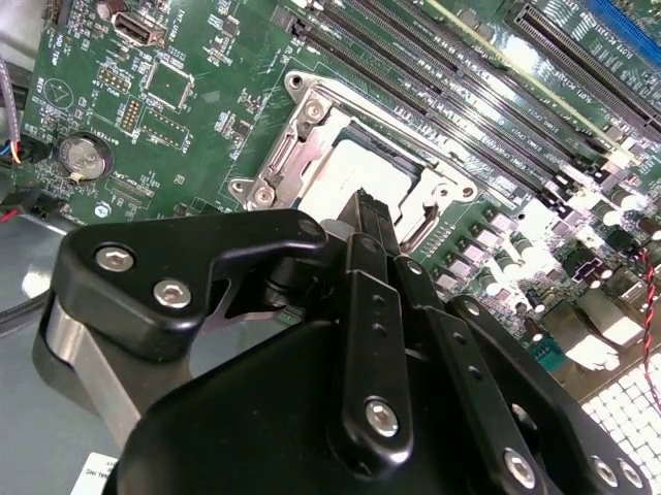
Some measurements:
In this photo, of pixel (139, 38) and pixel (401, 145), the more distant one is pixel (401, 145).
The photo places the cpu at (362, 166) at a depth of 7.1 inches.
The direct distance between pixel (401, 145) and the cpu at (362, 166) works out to 0.8 inches.
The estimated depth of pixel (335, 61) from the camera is 6.5 inches.
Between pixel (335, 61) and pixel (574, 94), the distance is 4.0 inches.
